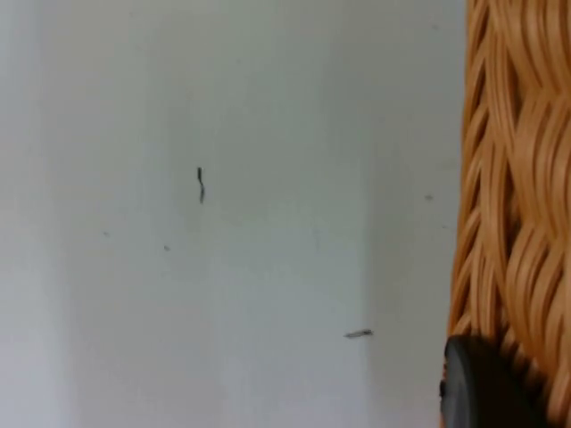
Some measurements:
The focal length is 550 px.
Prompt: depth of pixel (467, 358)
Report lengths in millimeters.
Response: 107 millimeters

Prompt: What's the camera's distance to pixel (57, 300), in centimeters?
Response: 19.3 centimeters

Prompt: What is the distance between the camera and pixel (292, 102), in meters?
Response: 0.210 meters

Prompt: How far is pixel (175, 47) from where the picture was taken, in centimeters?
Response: 19.9 centimeters

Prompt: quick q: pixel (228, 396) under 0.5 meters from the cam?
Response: Yes

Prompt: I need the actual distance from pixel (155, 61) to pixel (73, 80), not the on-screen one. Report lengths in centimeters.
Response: 2.9 centimeters

